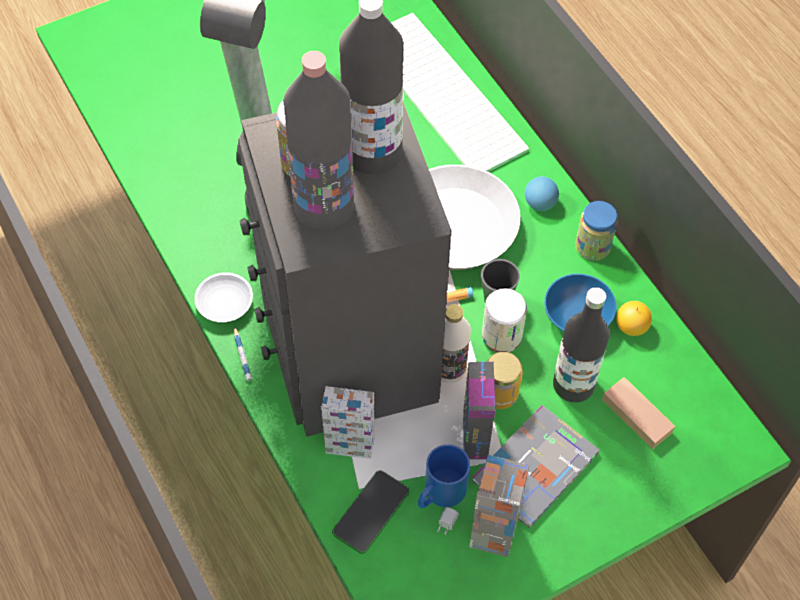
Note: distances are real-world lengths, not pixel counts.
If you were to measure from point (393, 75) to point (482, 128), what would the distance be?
89.1cm

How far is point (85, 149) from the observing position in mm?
3438

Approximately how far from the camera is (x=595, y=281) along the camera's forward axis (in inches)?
95.63

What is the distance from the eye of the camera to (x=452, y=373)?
2.326 m

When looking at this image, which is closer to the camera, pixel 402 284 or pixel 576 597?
pixel 402 284

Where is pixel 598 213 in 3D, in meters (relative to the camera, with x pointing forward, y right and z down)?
(2.424, 0.367, -0.160)

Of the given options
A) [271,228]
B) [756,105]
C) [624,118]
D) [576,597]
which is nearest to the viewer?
[271,228]

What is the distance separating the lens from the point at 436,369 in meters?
2.227

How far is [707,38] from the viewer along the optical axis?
3.661 m

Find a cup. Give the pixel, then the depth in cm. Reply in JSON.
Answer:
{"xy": [499, 276], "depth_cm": 243.2}

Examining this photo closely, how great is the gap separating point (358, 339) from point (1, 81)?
192.2 centimetres

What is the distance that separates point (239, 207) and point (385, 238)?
744mm

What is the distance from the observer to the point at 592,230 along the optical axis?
2423 millimetres

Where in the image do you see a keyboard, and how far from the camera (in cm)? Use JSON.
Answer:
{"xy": [454, 102], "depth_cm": 268.2}

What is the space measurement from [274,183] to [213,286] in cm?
56.3

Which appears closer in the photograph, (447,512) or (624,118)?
(447,512)

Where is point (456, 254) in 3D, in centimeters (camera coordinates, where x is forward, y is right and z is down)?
(249.9, 10.8, -8.7)

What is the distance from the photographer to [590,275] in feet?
7.968

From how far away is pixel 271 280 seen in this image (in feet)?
6.629
